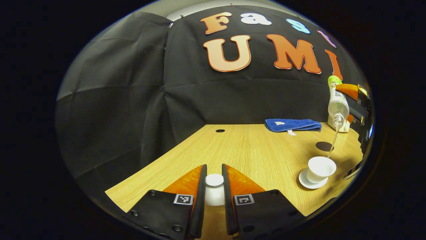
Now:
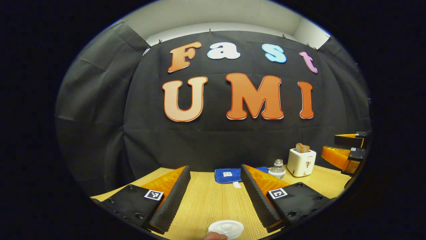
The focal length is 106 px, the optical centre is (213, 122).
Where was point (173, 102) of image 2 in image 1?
[218, 55]
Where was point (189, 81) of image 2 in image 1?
[232, 38]
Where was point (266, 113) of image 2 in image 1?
[307, 67]
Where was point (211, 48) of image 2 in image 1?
[242, 17]
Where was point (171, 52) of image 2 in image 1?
[201, 20]
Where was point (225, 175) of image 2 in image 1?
[278, 124]
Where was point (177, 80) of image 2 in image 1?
[218, 39]
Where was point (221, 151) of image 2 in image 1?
[272, 100]
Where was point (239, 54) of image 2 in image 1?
[270, 22]
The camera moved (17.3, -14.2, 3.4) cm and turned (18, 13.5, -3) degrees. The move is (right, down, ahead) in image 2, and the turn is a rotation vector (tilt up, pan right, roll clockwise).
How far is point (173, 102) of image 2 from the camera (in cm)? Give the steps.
In image 1: (218, 55)
Lens distortion: too large to triangulate
Depth by eye ≈ 66.3 cm
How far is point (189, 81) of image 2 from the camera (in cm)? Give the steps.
In image 1: (232, 38)
Lens distortion: too large to triangulate
Depth by eye ≈ 64.4 cm
